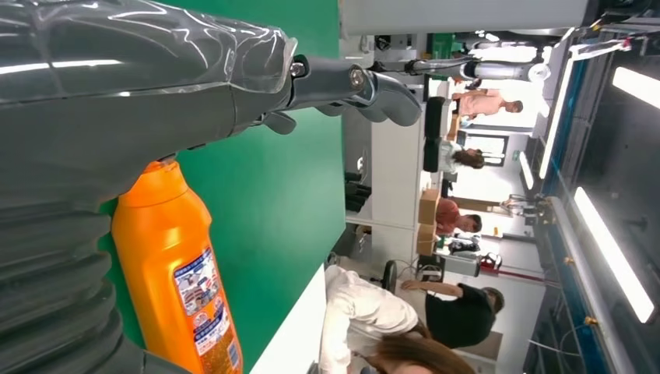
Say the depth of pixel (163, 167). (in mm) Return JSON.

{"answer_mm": 268}

